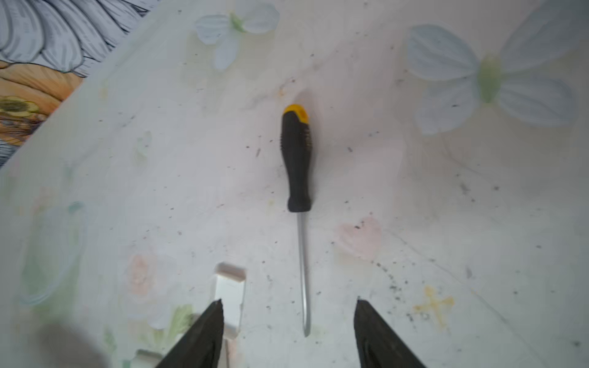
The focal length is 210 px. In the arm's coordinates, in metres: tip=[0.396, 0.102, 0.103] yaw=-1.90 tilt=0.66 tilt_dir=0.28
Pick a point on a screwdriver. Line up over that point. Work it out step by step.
Screwdriver: pixel (295, 137)
Spot straight below the gripper: (329, 262)
Gap right in the image ≈ -0.023 m
Gap up in the image ≈ 0.099 m
Image right, in the arm's axes = (cos(yaw), sin(yaw)) = (cos(-1.90), sin(-1.90)) = (-0.323, -0.946)
Image up, in the arm's axes = (-sin(yaw), cos(yaw)) = (0.946, -0.323)
Move = gap right * image right + gap up * image up = -0.023 * (-0.323, -0.946) + 0.099 * (0.946, -0.323) = (0.101, -0.010) m
Target = tip + move = (0.396, 0.102) + (0.101, -0.010) = (0.497, 0.092) m
Length of the move = sqrt(0.101^2 + (-0.010)^2) = 0.101 m
Lined up to begin with (within 0.02 m)? 0.101 >= 0.02, so no
